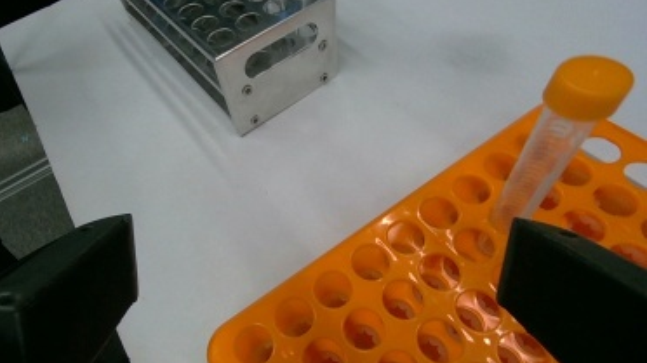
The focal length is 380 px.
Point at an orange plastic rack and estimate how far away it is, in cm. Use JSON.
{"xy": [381, 330], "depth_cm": 16.7}
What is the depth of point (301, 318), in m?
0.18
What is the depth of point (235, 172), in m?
0.29
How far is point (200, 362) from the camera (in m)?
0.22
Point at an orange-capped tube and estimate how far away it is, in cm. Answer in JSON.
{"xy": [592, 80], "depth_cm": 11.6}
